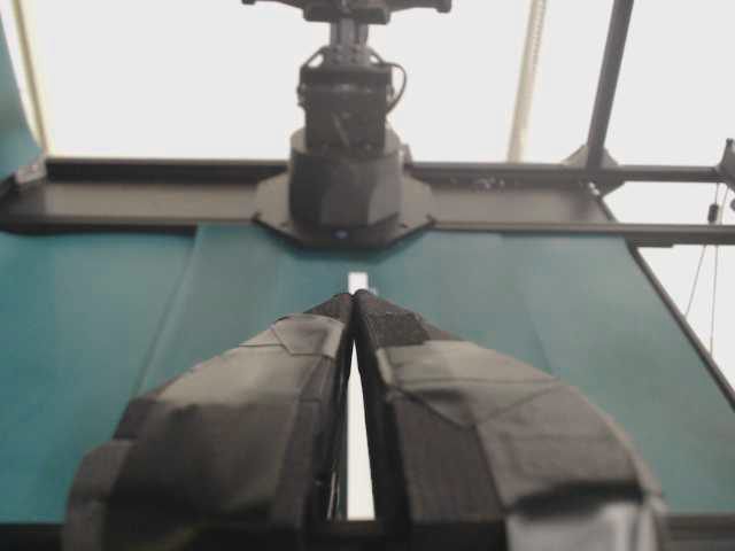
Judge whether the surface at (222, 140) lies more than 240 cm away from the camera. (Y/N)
N.
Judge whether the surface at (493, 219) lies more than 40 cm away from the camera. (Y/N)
Y.
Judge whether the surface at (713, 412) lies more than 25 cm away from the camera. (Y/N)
Y.
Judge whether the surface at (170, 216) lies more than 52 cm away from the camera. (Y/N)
Y.
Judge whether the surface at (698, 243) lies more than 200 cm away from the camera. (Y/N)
N.
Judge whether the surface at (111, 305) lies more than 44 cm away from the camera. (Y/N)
Y.
